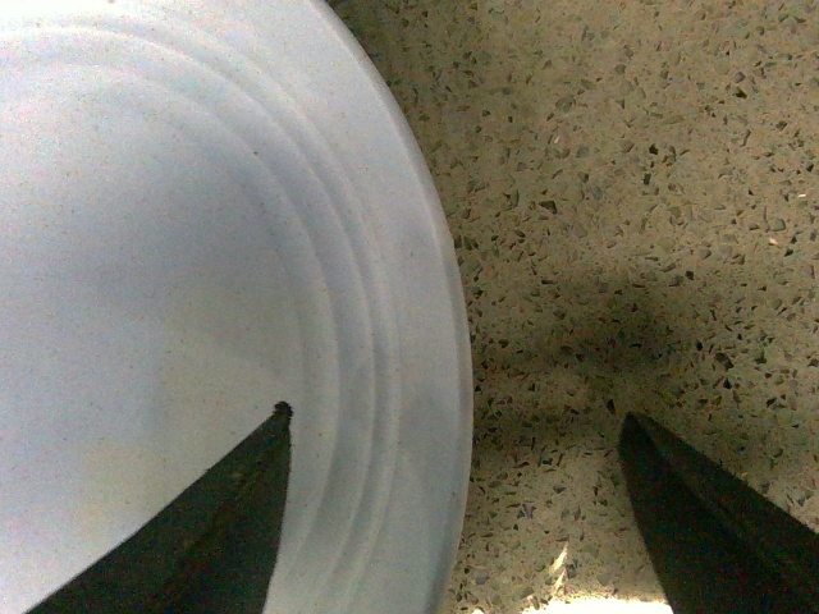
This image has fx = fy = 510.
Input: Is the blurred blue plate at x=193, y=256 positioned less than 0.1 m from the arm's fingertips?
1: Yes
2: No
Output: 1
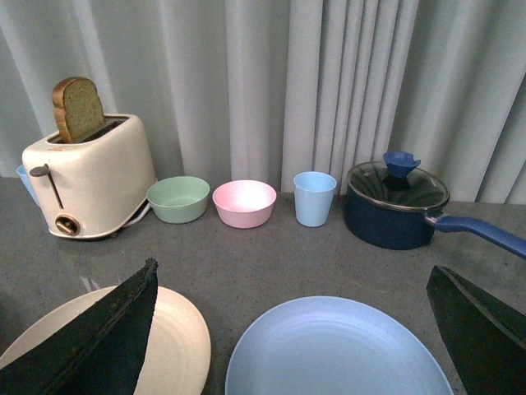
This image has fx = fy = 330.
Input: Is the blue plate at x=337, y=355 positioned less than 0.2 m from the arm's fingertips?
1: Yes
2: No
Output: 2
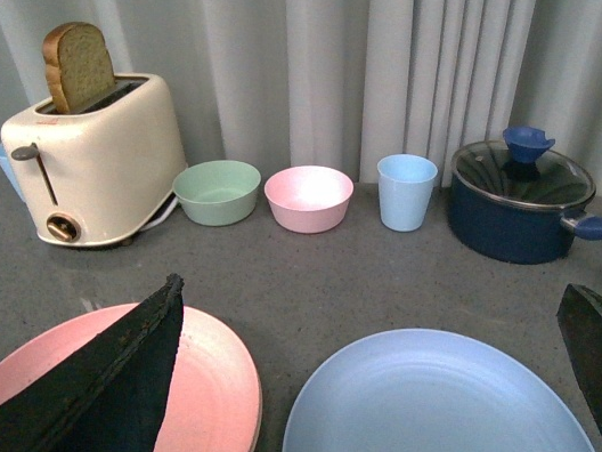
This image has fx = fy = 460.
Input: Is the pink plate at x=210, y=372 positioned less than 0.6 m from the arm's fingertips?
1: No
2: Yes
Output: 2
